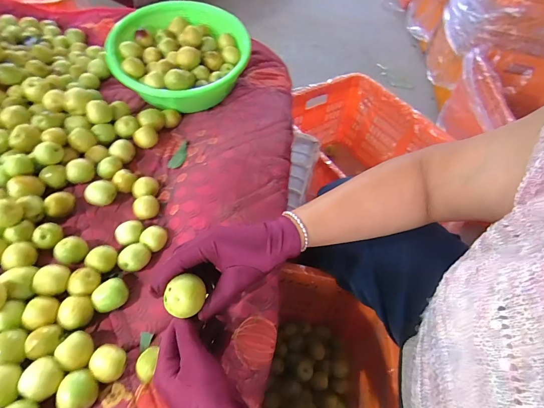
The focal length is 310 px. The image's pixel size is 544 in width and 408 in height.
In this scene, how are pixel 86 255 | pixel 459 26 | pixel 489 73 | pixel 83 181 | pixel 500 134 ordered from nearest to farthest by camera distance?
pixel 500 134 < pixel 86 255 < pixel 83 181 < pixel 489 73 < pixel 459 26

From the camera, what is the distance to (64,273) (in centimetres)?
40.8

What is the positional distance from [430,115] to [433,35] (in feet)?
1.471

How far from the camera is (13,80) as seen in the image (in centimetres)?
58.0

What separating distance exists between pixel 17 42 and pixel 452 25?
60.95 inches

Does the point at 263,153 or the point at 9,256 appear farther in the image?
the point at 263,153

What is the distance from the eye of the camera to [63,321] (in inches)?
14.97

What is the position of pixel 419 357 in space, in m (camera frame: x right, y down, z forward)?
(0.150, 0.156, 0.321)

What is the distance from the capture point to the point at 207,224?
465mm

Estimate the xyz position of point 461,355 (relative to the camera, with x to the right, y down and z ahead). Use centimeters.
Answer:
(14.8, 11.8, 24.5)

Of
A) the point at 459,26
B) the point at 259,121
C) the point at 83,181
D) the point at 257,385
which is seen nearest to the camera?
the point at 257,385

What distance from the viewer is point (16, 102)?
56.0 cm

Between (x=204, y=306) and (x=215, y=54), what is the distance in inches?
20.40

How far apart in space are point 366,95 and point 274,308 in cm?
86.4

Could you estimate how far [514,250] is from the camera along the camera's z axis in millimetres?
236

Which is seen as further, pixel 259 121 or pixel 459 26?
pixel 459 26

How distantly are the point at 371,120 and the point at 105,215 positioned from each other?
2.977 feet

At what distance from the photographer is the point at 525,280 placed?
0.213m

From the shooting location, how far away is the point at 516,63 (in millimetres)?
1132

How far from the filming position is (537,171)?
0.223 meters

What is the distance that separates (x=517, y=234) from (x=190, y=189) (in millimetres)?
412

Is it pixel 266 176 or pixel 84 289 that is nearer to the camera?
pixel 84 289

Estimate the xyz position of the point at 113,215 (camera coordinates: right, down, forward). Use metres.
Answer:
(-0.250, 0.018, 0.496)
